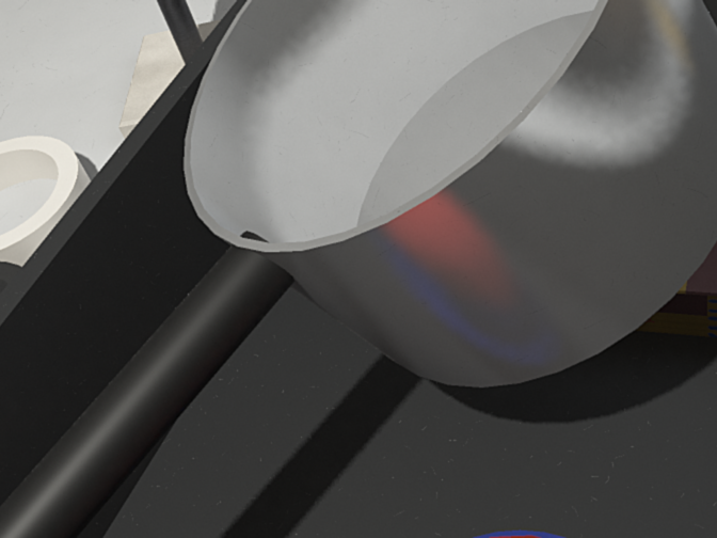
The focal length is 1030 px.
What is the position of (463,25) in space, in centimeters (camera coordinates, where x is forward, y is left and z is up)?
(42.5, -4.3, 10.0)

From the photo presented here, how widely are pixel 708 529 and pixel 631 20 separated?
197mm

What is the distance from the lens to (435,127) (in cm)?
43.0

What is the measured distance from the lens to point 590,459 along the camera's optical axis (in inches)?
15.90

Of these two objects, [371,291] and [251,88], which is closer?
[371,291]

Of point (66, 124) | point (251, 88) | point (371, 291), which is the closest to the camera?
point (371, 291)

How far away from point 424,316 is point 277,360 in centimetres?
17.8

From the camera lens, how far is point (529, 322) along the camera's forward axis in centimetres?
31.1

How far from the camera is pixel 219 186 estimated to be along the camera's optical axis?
361 millimetres

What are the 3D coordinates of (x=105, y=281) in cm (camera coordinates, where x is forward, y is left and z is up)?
(40.9, 10.1, -0.5)

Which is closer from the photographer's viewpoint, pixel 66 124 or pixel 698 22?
pixel 698 22

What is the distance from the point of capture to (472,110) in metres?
0.421

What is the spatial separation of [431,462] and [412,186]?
113 mm

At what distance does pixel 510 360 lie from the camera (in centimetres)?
32.8

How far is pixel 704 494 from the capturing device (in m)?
0.383

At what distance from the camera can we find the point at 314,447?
1.441 ft

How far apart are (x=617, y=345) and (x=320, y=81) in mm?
166
